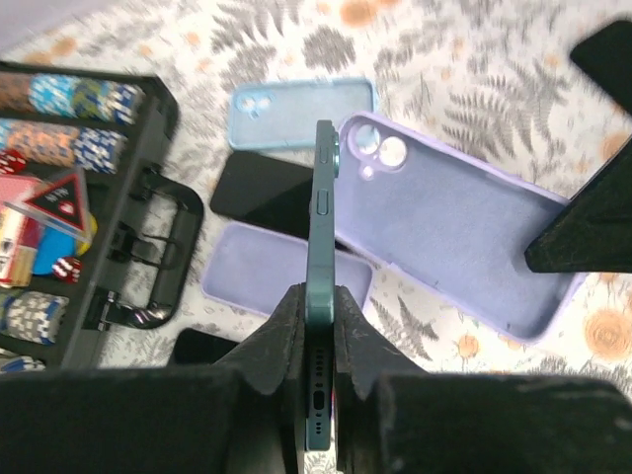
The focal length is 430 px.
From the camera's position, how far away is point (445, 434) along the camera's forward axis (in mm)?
31

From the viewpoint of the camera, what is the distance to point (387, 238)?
245mm

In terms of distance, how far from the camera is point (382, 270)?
383mm

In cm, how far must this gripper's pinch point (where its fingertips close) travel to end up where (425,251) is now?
10.5

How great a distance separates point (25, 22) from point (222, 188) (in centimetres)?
35.4

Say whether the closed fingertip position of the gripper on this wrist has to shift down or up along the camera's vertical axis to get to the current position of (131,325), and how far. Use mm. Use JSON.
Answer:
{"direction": "down", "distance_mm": 55}

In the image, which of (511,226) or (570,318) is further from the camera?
(570,318)

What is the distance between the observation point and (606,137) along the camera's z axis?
0.40 meters

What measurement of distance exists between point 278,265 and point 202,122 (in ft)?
0.60

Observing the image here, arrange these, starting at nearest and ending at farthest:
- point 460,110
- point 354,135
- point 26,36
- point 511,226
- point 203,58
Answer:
point 511,226 → point 354,135 → point 460,110 → point 203,58 → point 26,36

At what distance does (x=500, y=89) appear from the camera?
0.42 metres

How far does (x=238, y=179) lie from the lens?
1.380 feet

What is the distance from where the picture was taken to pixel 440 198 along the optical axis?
229 millimetres

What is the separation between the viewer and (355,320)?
0.349 feet

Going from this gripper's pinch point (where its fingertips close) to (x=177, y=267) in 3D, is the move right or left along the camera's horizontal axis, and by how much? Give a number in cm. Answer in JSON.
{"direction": "left", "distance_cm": 12.8}

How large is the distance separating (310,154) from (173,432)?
40.9cm

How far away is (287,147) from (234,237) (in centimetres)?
10.6

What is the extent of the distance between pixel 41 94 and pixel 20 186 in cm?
10.5

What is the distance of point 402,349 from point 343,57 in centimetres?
31.1

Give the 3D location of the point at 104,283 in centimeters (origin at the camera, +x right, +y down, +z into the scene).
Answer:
(-18.0, 4.0, 36.5)

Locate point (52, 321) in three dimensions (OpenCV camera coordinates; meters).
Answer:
(-0.210, 0.067, 0.341)

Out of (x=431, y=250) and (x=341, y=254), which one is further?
(x=341, y=254)

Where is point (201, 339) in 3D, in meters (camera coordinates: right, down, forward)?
(-0.101, 0.091, 0.378)

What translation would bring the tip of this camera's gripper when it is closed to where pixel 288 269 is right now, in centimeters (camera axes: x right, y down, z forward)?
(-2.7, 0.9, 24.1)

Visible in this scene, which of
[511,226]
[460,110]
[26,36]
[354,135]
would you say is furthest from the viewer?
[26,36]

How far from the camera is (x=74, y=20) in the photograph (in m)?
0.53

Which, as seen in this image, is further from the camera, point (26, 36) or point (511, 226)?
point (26, 36)
